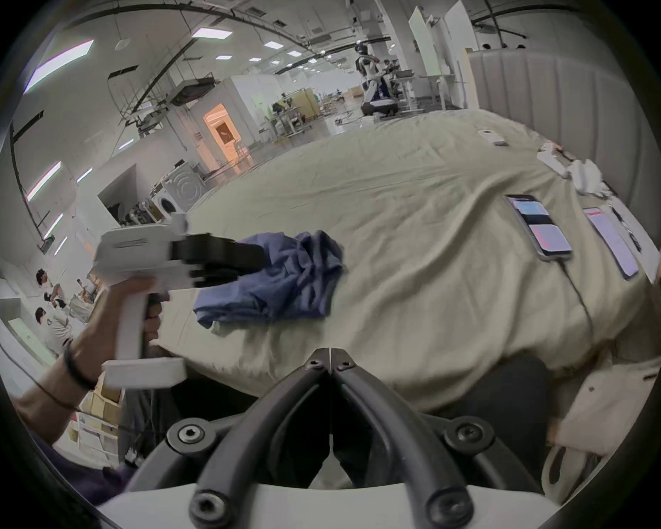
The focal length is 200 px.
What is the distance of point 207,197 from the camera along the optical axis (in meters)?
1.092

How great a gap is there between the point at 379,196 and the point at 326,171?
0.862 ft

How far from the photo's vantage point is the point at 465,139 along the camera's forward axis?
0.451 metres

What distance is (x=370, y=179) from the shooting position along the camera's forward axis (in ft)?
1.431

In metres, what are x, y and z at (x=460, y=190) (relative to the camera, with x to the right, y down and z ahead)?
(0.241, -0.136, 0.307)

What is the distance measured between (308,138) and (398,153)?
13.860 feet

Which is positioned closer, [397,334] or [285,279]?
[397,334]

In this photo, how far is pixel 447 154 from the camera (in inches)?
16.25

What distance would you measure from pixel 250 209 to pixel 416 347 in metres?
0.582

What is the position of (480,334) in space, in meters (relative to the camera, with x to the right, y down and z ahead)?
(0.151, 0.071, 0.159)

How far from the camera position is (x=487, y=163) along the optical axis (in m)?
0.337

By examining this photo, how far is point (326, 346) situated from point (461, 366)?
0.469ft

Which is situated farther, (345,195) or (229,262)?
(345,195)

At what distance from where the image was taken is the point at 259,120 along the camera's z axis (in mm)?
5452

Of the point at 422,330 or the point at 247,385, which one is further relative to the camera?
the point at 247,385

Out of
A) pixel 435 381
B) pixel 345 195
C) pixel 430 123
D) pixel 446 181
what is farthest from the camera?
pixel 430 123

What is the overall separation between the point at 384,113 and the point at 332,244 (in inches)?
155.87

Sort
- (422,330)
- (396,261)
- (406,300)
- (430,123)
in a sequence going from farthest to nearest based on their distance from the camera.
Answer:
(430,123)
(396,261)
(406,300)
(422,330)

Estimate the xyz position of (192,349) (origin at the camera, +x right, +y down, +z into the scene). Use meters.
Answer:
(-0.239, 0.147, 0.276)

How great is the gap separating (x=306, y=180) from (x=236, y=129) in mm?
7393

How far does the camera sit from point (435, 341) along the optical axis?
0.575 feet

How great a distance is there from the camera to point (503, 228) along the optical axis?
0.731 ft

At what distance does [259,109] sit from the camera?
5189 mm
